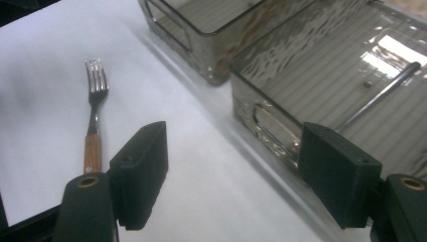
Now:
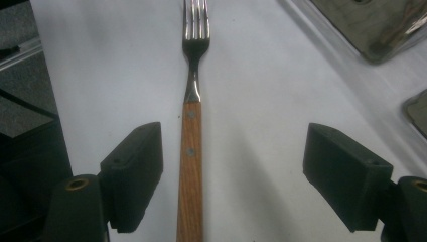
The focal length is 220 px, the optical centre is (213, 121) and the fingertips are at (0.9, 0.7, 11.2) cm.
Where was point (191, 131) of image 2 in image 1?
[90, 154]
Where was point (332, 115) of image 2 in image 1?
[190, 125]
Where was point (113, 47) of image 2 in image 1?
[37, 109]
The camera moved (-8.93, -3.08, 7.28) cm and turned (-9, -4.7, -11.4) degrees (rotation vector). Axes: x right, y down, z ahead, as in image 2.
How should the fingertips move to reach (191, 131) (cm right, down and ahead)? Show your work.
Same point in image 1: (90, 154)
Lens distortion: small
Without the rotation = (90, 154) rotated by (9, 4.7, 11.4) degrees = (112, 97)
Disparity in x = 112 - 191 = -79 px
Pixels from centre = 112 - 213 = -101 px
Depth = (focal length · move right - pixels from centre · move ahead) / disparity = (220 · (-8.93) - (-101) · 7.28) / (-79) = (-1964.6 - (-735.28)) / (-79) = -1229.32 / (-79) = 15.6 cm
Right of the camera = (x - centre x) · depth / focal length = (191 - 213) · 15.6 / 220 = -1.6 cm
Down from the camera = (y - centre y) · depth / focal length = (131 - 121) · 15.6 / 220 = 0.7 cm
Offset = (right, down, depth) - fingertips = (-1.6, 0.7, 15.6) - (0.9, 0.7, 11.2) = (-2.5, 0.0, 4.4) cm
Is that point where the fingertips would close? no
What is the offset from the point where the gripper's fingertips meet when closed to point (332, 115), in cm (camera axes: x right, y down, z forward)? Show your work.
Same point in image 1: (190, 125)
Lens distortion: small
Without the rotation = (190, 125) rotated by (9, 4.7, 11.4) degrees = (211, 88)
Disparity in x = 211 - 332 = -121 px
Pixels from centre = 211 - 213 = -2 px
Depth = (focal length · move right - pixels from centre · move ahead) / disparity = (220 · (-8.93) - (-2) · 7.28) / (-121) = (-1964.6 - (-14.56)) / (-121) = -1950.04 / (-121) = 16.1 cm
Right of the camera = (x - centre x) · depth / focal length = (332 - 213) · 16.1 / 220 = 8.7 cm
Down from the camera = (y - centre y) · depth / focal length = (115 - 121) · 16.1 / 220 = -0.4 cm
Offset = (right, down, depth) - fingertips = (8.7, -0.4, 16.1) - (0.9, 0.7, 11.2) = (7.8, -1.1, 4.9) cm
Is that point where the fingertips would close? no
